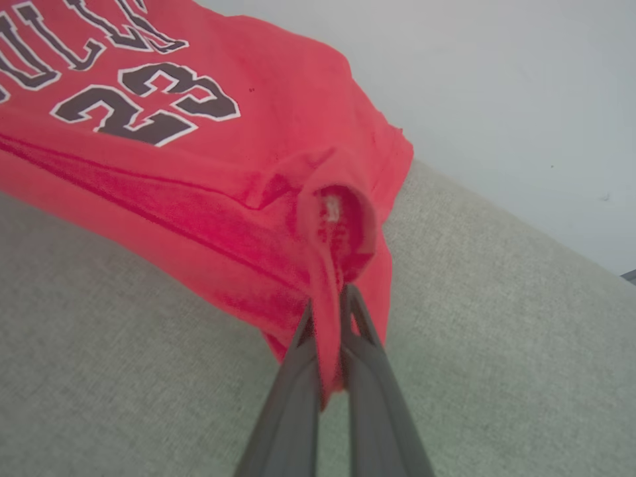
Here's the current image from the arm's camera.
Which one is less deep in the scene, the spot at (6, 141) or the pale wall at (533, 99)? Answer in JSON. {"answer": "spot at (6, 141)"}
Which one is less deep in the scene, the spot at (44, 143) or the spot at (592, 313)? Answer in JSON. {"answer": "spot at (44, 143)"}
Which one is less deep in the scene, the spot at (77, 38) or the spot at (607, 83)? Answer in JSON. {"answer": "spot at (77, 38)"}
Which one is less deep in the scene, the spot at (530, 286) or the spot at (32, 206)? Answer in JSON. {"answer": "spot at (32, 206)"}
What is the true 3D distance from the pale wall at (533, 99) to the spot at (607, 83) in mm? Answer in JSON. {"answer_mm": 57}
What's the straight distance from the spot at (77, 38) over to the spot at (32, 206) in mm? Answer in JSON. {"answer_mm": 130}
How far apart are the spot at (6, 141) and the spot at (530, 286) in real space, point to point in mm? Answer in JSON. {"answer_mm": 315}
